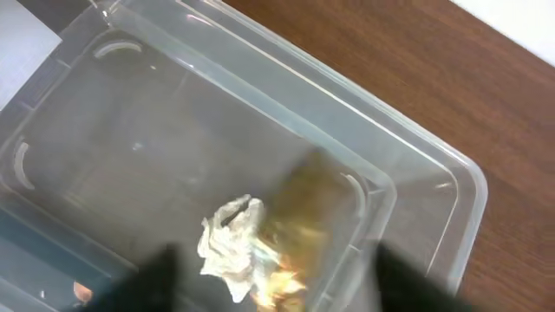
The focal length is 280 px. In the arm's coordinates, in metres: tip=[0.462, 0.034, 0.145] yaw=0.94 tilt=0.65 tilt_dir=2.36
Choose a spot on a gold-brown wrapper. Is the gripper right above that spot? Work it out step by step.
Gold-brown wrapper: at (303, 220)
Where the gripper would land: (258, 230)
Gap right in the picture ≈ 0.042 m
Gap up in the picture ≈ 0.006 m
Picture right, in the arm's axes = (cos(yaw), sin(yaw)) = (cos(0.94), sin(0.94)) = (0.590, 0.808)
Picture up, in the arm's axes = (-sin(yaw), cos(yaw)) = (-0.808, 0.590)
Move = gap right · picture right + gap up · picture up = 0.042 · (0.590, 0.808) + 0.006 · (-0.808, 0.590) = (0.020, 0.037) m
Goal = tip + move = (0.462, 0.034) + (0.020, 0.037) = (0.482, 0.071) m
Distance to move = √(0.020² + 0.037²) = 0.042 m
Lined up (within 0.02 m)? 0.042 ≥ 0.02, so no
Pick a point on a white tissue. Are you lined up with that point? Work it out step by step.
White tissue: at (227, 247)
Where the gripper would land: (258, 230)
Gap right in the picture ≈ -0.023 m
Gap up in the picture ≈ -0.013 m
Picture right, in the arm's axes = (cos(yaw), sin(yaw)) = (cos(0.94), sin(0.94)) = (0.590, 0.808)
Picture up, in the arm's axes = (-sin(yaw), cos(yaw)) = (-0.808, 0.590)
Move = gap right · picture right + gap up · picture up = -0.023 · (0.590, 0.808) + (-0.013) · (-0.808, 0.590) = (-0.003, -0.026) m
Goal = tip + move = (0.462, 0.034) + (-0.003, -0.026) = (0.459, 0.008) m
Distance to move = √((-0.003)² + (-0.026)²) = 0.026 m
Lined up (within 0.02 m)? 0.026 ≥ 0.02, so no
